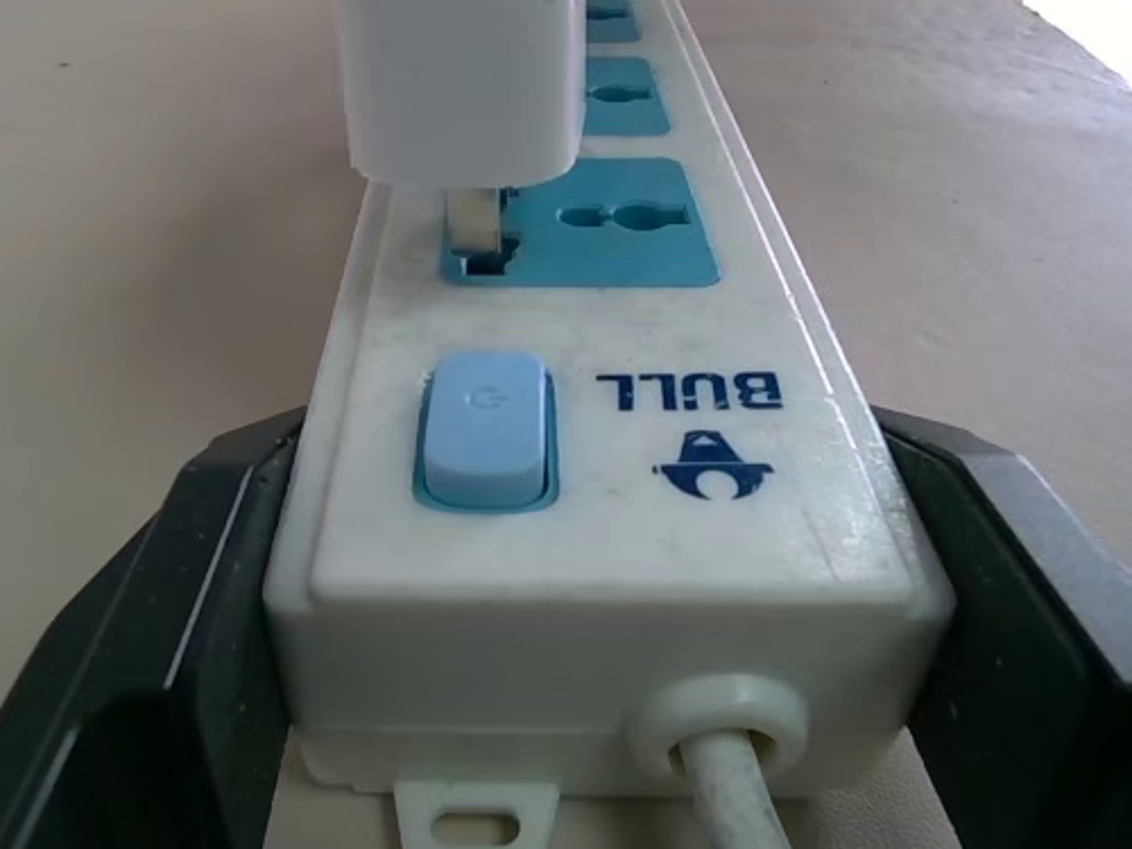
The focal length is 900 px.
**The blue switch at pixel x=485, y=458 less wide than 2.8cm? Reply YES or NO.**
YES.

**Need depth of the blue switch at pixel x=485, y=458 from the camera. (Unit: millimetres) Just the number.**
79

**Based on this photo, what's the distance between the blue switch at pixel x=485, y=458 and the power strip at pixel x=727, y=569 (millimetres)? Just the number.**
22

